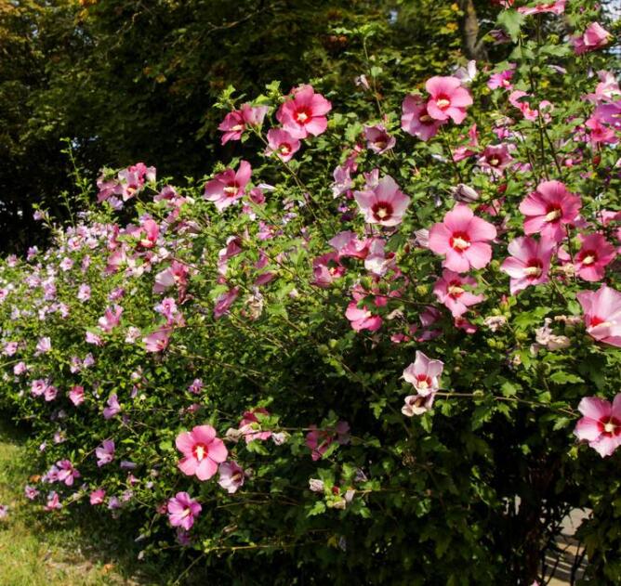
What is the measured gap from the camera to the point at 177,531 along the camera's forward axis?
10.4 feet

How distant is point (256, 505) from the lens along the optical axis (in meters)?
2.40

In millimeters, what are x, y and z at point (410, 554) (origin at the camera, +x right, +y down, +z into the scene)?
(289, 757, 2006)

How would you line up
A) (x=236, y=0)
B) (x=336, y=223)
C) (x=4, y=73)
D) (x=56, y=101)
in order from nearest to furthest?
(x=336, y=223), (x=236, y=0), (x=56, y=101), (x=4, y=73)

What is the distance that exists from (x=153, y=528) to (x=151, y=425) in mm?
485

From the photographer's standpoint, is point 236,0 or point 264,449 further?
point 236,0

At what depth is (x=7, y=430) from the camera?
7.03 metres

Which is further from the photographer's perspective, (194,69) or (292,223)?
(194,69)

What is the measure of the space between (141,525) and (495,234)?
3.11 m

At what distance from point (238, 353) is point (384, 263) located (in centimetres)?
114

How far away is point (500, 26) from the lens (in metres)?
1.76

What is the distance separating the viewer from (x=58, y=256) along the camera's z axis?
16.6ft

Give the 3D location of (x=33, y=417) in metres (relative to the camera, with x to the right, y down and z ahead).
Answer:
(-2.01, 0.91, 5.05)

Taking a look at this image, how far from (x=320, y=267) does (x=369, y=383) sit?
0.34m

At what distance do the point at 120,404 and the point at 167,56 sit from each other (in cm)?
856

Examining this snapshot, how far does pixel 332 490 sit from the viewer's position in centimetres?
188

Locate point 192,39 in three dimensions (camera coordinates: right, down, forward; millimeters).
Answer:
(-1778, -3837, 10500)

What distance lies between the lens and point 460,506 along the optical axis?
192cm

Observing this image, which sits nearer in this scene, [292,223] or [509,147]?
[509,147]

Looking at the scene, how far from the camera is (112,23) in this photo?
12102 millimetres

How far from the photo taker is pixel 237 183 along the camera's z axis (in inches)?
80.0

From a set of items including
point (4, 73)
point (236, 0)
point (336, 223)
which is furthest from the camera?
point (4, 73)

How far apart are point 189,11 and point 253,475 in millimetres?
10796
